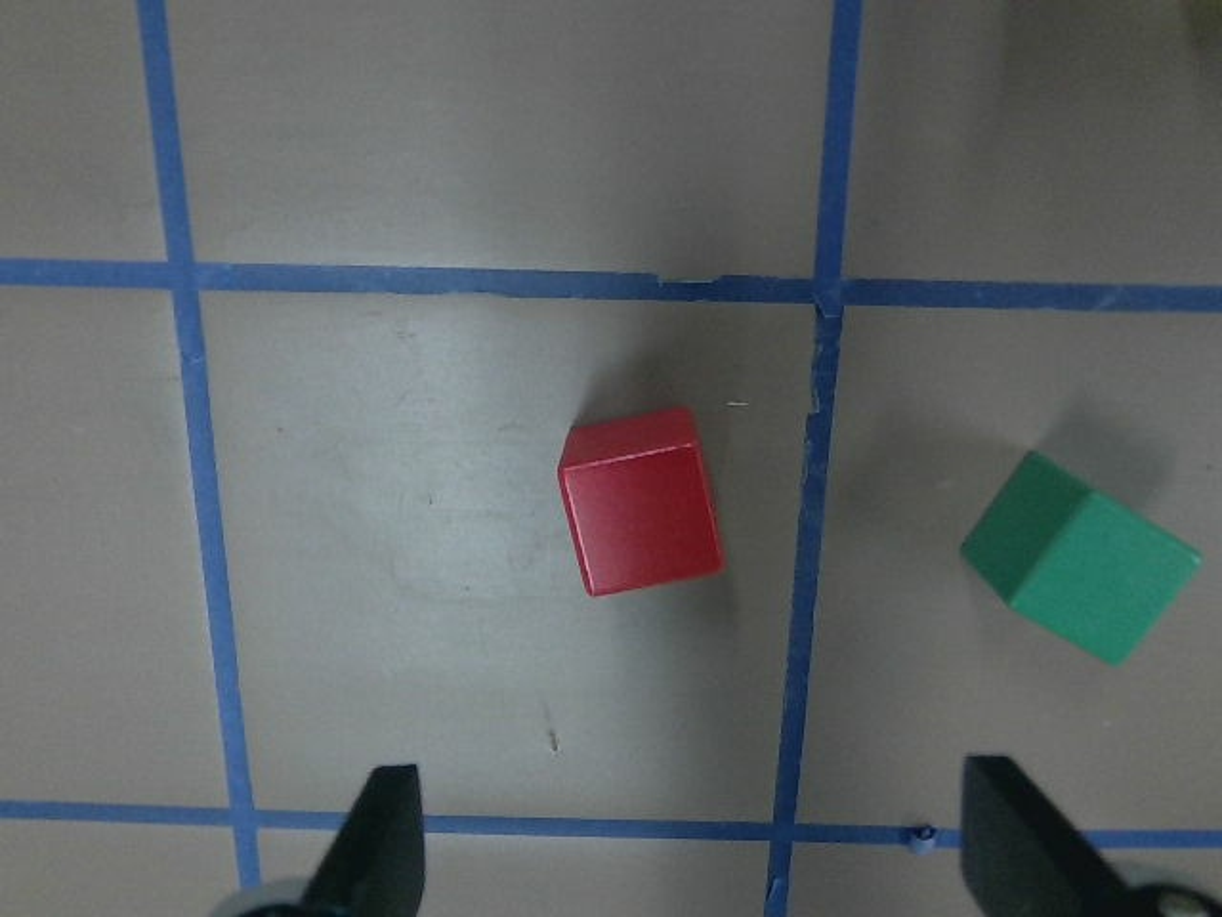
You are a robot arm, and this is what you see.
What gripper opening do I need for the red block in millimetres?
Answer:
Around 48 mm, I'd say.
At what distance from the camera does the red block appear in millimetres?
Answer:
294 mm, roughly.
